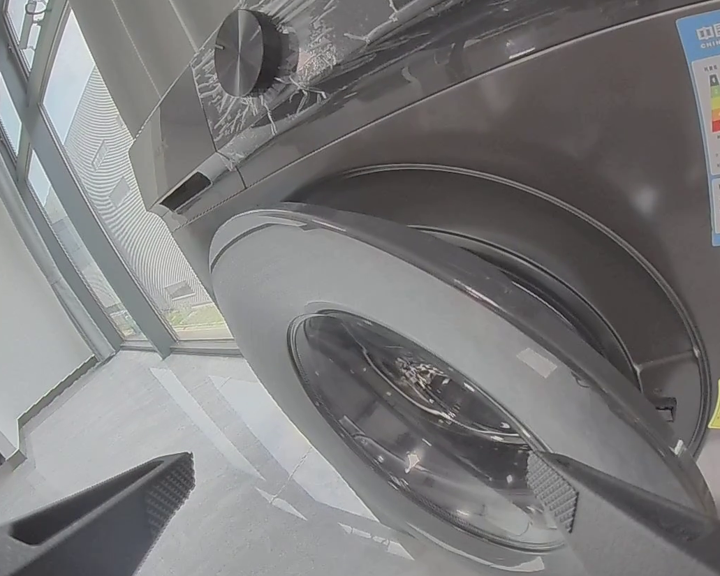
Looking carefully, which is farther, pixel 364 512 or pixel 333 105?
pixel 364 512

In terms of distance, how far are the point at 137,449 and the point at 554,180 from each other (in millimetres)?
1900

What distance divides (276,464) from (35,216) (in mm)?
3328

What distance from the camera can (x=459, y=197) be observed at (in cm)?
20.7

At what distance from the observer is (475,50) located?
0.15 meters

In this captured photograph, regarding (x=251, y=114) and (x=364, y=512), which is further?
(x=364, y=512)

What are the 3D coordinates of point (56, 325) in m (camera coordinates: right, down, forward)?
(-2.966, 0.395, 2.904)

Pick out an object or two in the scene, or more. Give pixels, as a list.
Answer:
- door [471,396]

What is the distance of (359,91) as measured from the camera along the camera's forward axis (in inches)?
7.49

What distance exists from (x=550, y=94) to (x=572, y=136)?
23 mm

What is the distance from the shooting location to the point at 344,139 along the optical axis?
0.715ft

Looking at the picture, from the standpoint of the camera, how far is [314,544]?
73.1 centimetres

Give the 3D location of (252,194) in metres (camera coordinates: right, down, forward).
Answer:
(-0.092, -0.080, 0.298)

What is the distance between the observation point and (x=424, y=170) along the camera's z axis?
0.21 m

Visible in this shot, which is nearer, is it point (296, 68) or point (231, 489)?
point (296, 68)

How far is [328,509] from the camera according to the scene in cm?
81.1

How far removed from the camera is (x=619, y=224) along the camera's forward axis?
0.16 meters

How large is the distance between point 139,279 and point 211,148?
7.995ft
